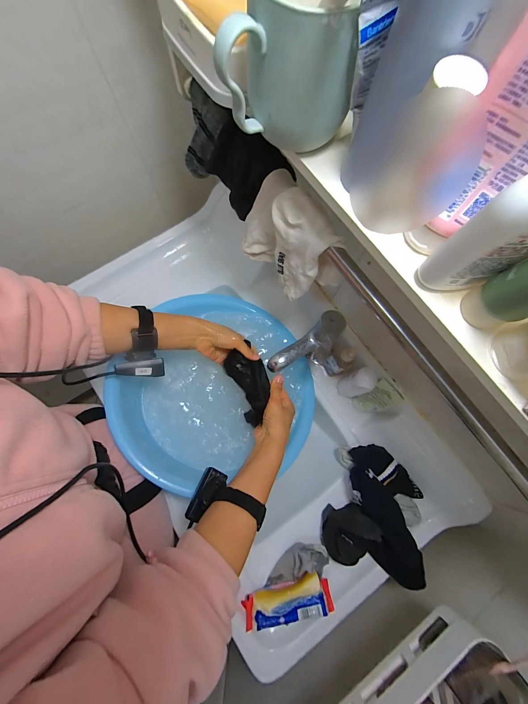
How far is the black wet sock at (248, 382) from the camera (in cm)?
47.9
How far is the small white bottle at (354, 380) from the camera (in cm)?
50.2
